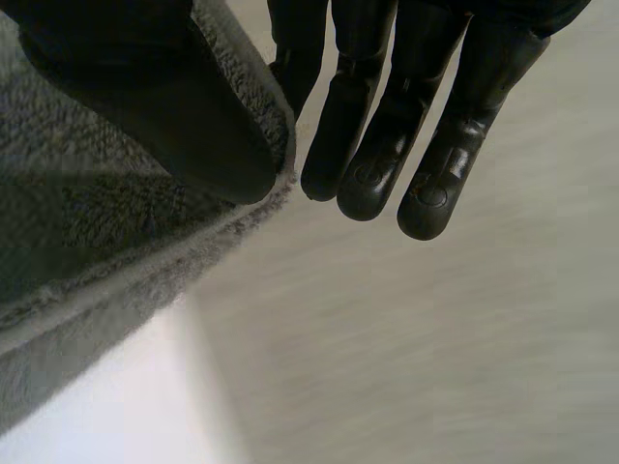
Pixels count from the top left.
Q1. Which has the larger depth value, the point at x=257, y=402 or the point at x=598, y=107?
A1. the point at x=257, y=402

Q2. Which is closer to the camera if you compare the point at x=360, y=392 and the point at x=596, y=192?
A2. the point at x=596, y=192

Q3. What's the range from the camera to the point at x=334, y=367? (Unit: centimetres)
A3. around 60.8cm

Q4. Guess how far the point at x=322, y=94 is from the lens. (Unit: centimetres)
A4. around 61.4cm

Q5. What depth would a depth sensor at the camera report for the point at x=427, y=389? (Unit: centimetres)
A5. around 57.0cm

